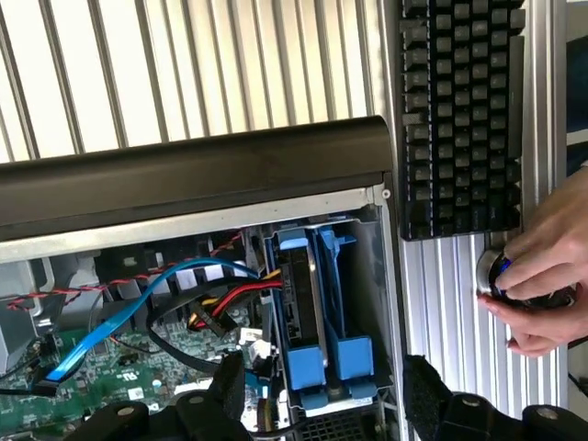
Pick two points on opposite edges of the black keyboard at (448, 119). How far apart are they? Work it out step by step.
True size ≈ 11.7 cm
Edges: (403, 119), (521, 120)
Size in pixels = √((521 - 403)² + (120 - 119)²) = 118 px
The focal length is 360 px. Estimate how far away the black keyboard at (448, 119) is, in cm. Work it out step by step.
Distance = focal length · true size / size in pixels = 360 · 11.7 / 118 = 35.7 cm
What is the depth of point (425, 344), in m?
0.412
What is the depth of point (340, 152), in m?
0.191
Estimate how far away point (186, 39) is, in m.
0.331
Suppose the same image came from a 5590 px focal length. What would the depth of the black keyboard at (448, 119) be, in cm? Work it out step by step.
Distance = focal length · true size / size in pixels = 5590 · 11.7 / 118 = 554.3 cm
